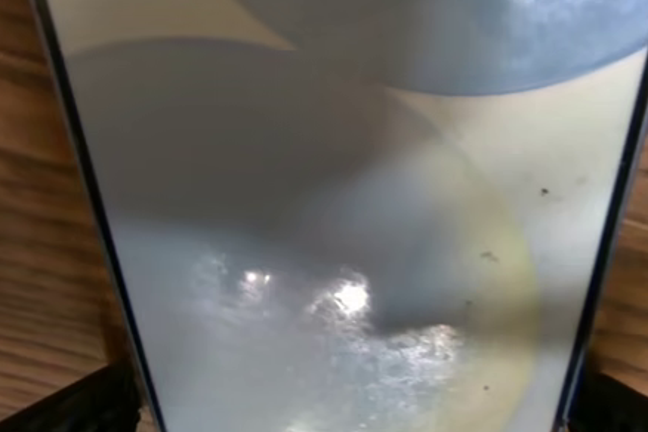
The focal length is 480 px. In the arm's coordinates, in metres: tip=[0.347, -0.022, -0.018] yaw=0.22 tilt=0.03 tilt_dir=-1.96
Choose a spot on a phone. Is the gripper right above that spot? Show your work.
Phone: at (355, 119)
Where the gripper would land: (354, 393)
Offset right in the picture ~ -0.001 m
Offset up in the picture ~ 0.057 m
Picture right, in the arm's axes = (cos(yaw), sin(yaw)) = (cos(0.22), sin(0.22)) = (0.976, 0.218)
Picture up, in the arm's axes = (-sin(yaw), cos(yaw)) = (-0.218, 0.976)
Move = offset right * picture right + offset up * picture up = -0.001 * (0.976, 0.218) + 0.057 * (-0.218, 0.976) = (-0.013, 0.055) m
Target = tip + move = (0.347, -0.022) + (-0.013, 0.055) = (0.334, 0.033) m
Distance to move = sqrt((-0.013)**2 + 0.055**2) = 0.057 m
Lined up (within 0.02 m)? 0.057 >= 0.02, so no
